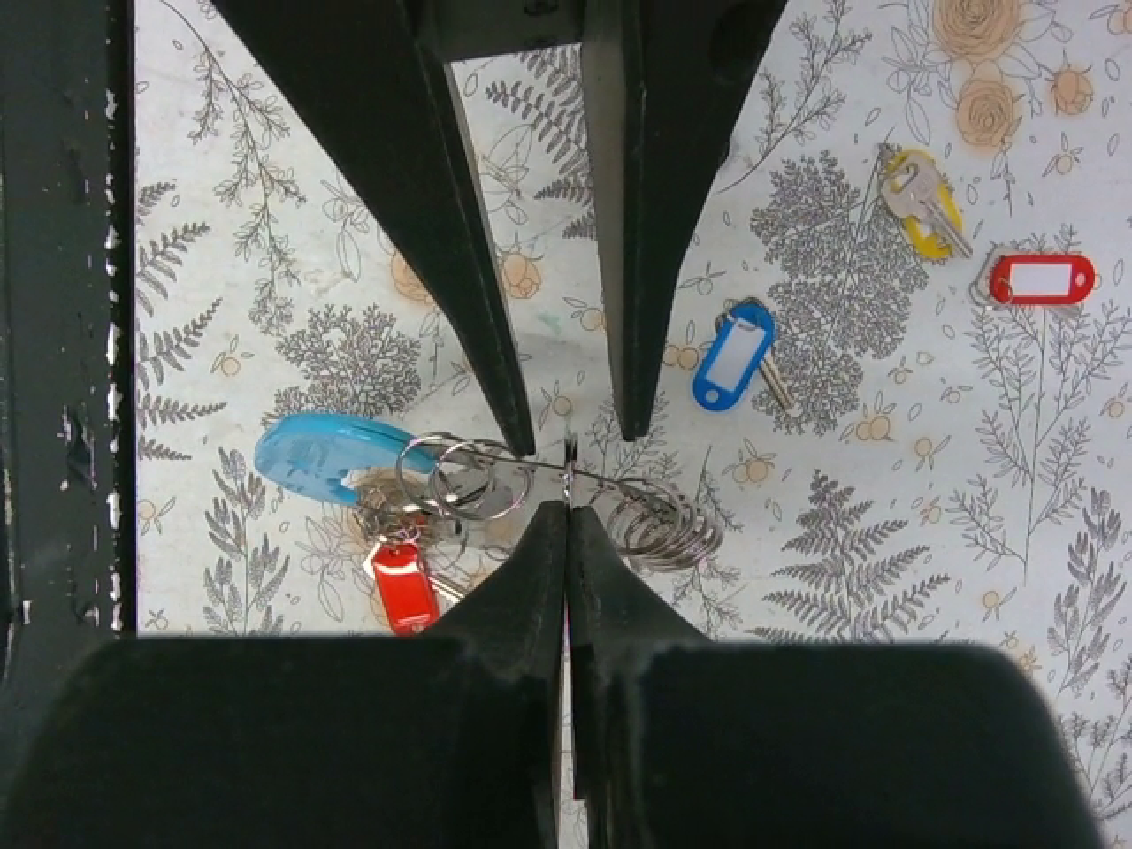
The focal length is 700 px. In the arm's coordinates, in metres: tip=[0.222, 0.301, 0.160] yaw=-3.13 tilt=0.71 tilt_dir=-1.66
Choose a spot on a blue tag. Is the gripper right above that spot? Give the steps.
Blue tag: at (745, 340)
Where the gripper would land: (540, 417)
Offset right in the picture ≈ 0.088 m
Offset up in the picture ≈ 0.034 m
Picture right, in the arm's axes = (cos(yaw), sin(yaw)) = (cos(-3.13), sin(-3.13)) = (-1.000, -0.012)
Picture up, in the arm's axes = (-sin(yaw), cos(yaw)) = (0.012, -1.000)
Move = offset right * picture right + offset up * picture up = 0.088 * (-1.000, -0.012) + 0.034 * (0.012, -1.000) = (-0.088, -0.035) m
Target = tip + move = (0.222, 0.301) + (-0.088, -0.035) = (0.134, 0.266) m
Distance to move = sqrt((-0.088)^2 + (-0.035)^2) = 0.095 m
Lined up (within 0.02 m)? 0.095 >= 0.02, so no
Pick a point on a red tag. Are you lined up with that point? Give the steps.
Red tag: at (1023, 278)
Where the gripper would land: (540, 417)
Offset right in the picture ≈ 0.215 m
Offset up in the picture ≈ 0.061 m
Picture right, in the arm's axes = (cos(yaw), sin(yaw)) = (cos(-3.13), sin(-3.13)) = (-1.000, -0.012)
Picture up, in the arm's axes = (-sin(yaw), cos(yaw)) = (0.012, -1.000)
Move = offset right * picture right + offset up * picture up = 0.215 * (-1.000, -0.012) + 0.061 * (0.012, -1.000) = (-0.214, -0.064) m
Target = tip + move = (0.222, 0.301) + (-0.214, -0.064) = (0.008, 0.237) m
Distance to move = sqrt((-0.214)^2 + (-0.064)^2) = 0.223 m
Lined up (within 0.02 m)? 0.223 >= 0.02, so no
